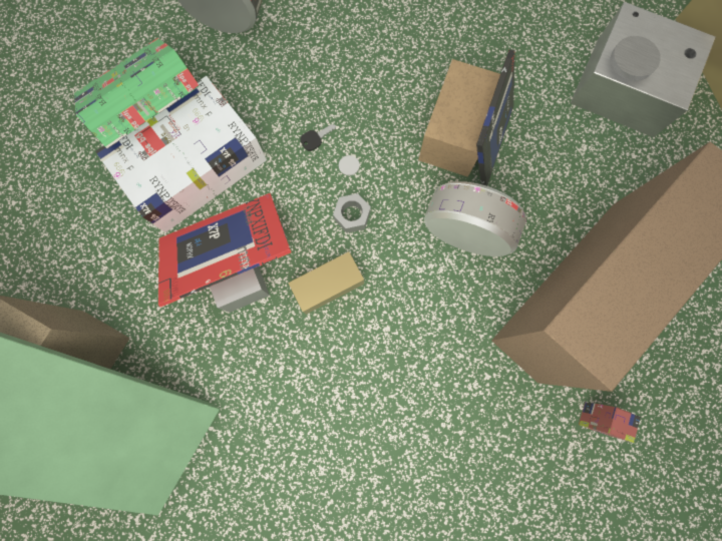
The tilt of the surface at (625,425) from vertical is 90 degrees.
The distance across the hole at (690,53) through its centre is 1.1 centimetres.
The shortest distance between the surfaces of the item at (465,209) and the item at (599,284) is 4.3 centimetres.
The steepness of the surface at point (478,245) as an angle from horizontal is 90 degrees.
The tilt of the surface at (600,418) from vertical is 0 degrees.
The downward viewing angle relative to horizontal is 79 degrees.
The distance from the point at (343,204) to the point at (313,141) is 8.1 centimetres.
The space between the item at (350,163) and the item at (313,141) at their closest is 2.6 centimetres.
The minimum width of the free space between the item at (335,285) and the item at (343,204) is 2.5 centimetres.
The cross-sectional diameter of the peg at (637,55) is 4.2 centimetres.
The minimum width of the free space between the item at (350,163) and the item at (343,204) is 2.7 centimetres.
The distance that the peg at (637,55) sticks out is 0.7 centimetres.
